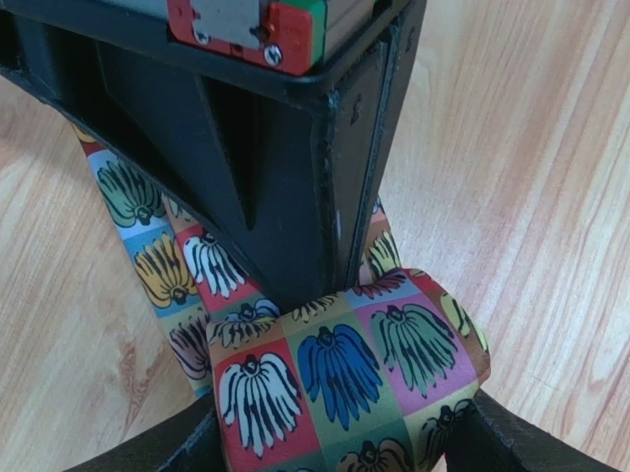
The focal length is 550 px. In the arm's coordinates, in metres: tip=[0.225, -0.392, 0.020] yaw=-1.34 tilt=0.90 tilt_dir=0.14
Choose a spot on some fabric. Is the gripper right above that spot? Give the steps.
Fabric: at (343, 378)
Going straight down, the gripper lands at: (346, 380)
Gap right in the image ≈ -0.005 m
Gap up in the image ≈ 0.004 m
Image right, in the arm's axes = (cos(yaw), sin(yaw)) = (cos(-1.34), sin(-1.34)) = (0.229, -0.973)
Image up, in the arm's axes = (-sin(yaw), cos(yaw)) = (0.973, 0.229)
Move = gap right × image right + gap up × image up = -0.005 × (0.229, -0.973) + 0.004 × (0.973, 0.229) = (0.003, 0.006) m
Goal = tip + move = (0.225, -0.392) + (0.003, 0.006) = (0.228, -0.386) m
Length of the move = √(0.003² + 0.006²) = 0.007 m
Lined up (within 0.02 m)? 0.007 < 0.02, so yes
